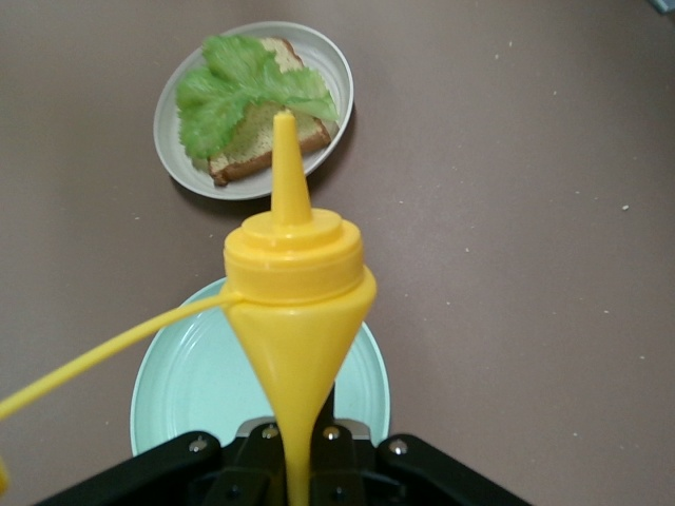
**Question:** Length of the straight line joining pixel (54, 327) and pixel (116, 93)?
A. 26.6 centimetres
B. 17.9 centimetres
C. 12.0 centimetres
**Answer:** A

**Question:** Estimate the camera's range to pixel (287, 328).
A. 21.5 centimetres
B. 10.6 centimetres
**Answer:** B

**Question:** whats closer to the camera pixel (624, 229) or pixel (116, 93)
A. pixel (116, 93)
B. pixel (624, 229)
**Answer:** B

